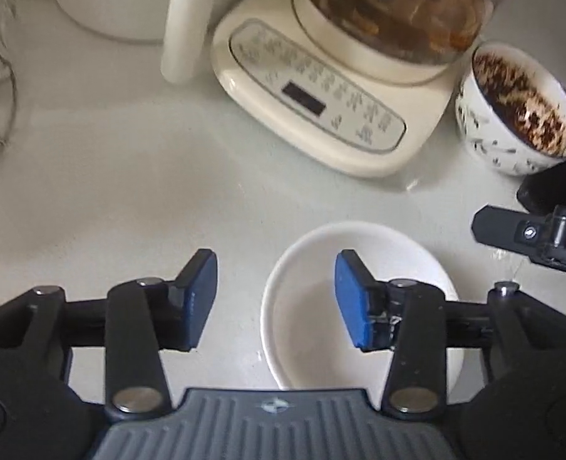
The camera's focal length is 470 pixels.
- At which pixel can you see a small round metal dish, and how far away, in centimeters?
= Can't see any small round metal dish.
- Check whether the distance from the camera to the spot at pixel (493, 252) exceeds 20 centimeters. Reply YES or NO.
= YES.
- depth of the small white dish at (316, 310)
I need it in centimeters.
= 29.2
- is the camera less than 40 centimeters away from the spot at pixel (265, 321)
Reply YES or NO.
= YES.
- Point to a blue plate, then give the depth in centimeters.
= Blue plate not found.
